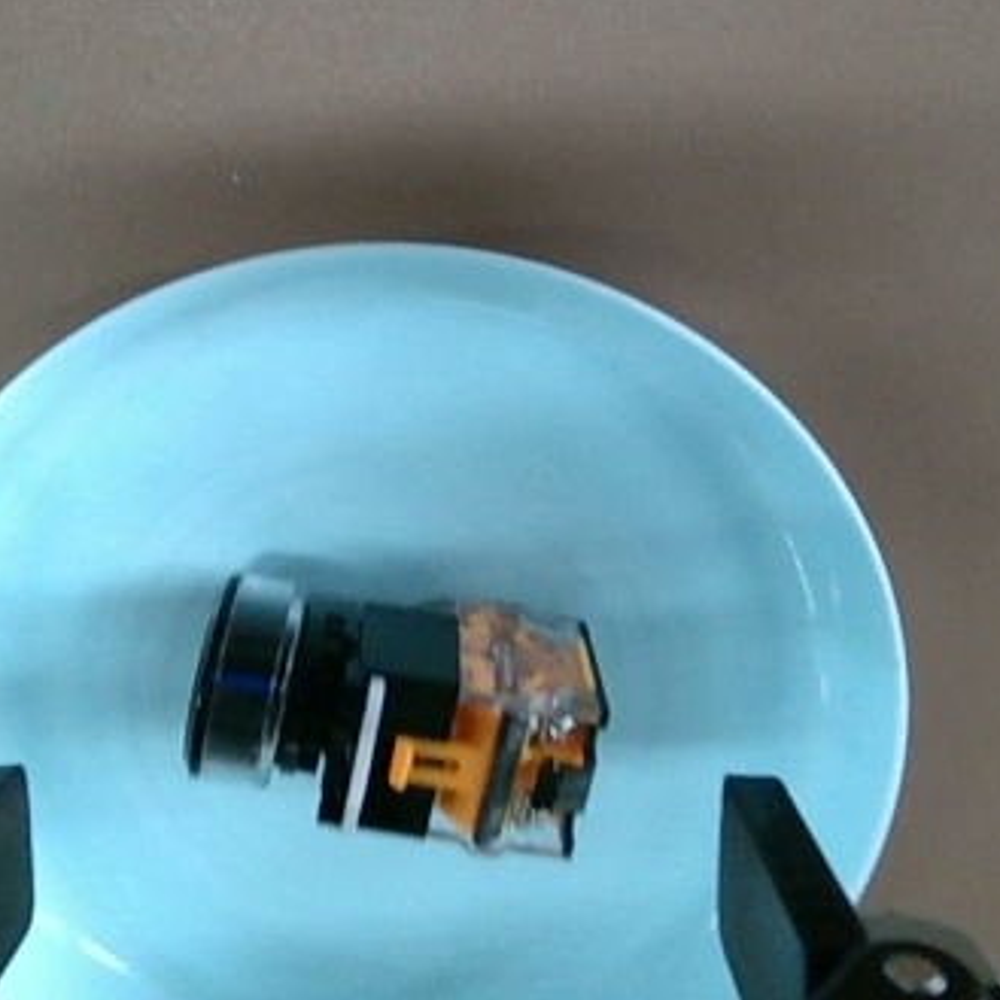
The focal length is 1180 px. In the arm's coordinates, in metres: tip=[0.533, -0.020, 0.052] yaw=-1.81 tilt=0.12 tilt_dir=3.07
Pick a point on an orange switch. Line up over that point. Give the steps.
Orange switch: pixel (399, 721)
Going straight down, the gripper lands at: (390, 716)
Offset right in the image ~ 0.001 m
Offset up in the image ~ -0.002 m
Image right, in the arm's axes = (cos(yaw), sin(yaw)) = (cos(-1.81), sin(-1.81)) = (-0.237, -0.972)
Image up, in the arm's axes = (-sin(yaw), cos(yaw)) = (0.972, -0.237)
Move = offset right * image right + offset up * image up = 0.001 * (-0.237, -0.972) + (-0.002) * (0.972, -0.237) = (-0.002, 0.000) m
New position = tip + move = (0.533, -0.020) + (-0.002, 0.000) = (0.531, -0.020) m
Length of the move = sqrt((-0.002)**2 + 0.000**2) = 0.002 m
Already lined up (within 0.02 m)? 0.002 < 0.02, so yes
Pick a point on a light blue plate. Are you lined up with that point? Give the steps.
Light blue plate: pixel (399, 420)
Going straight down, the gripper lands at: (390, 716)
Offset right in the image ~ 0.002 m
Offset up in the image ~ 0.040 m
Image right, in the arm's axes = (cos(yaw), sin(yaw)) = (cos(-1.81), sin(-1.81)) = (-0.237, -0.972)
Image up, in the arm's axes = (-sin(yaw), cos(yaw)) = (0.972, -0.237)
Move = offset right * image right + offset up * image up = 0.002 * (-0.237, -0.972) + 0.040 * (0.972, -0.237) = (0.038, -0.011) m
New position = tip + move = (0.533, -0.020) + (0.038, -0.011) = (0.571, -0.031) m
Length of the move = sqrt(0.038**2 + (-0.011)**2) = 0.040 m
Lined up (within 0.02 m)? 0.040 >= 0.02, so no
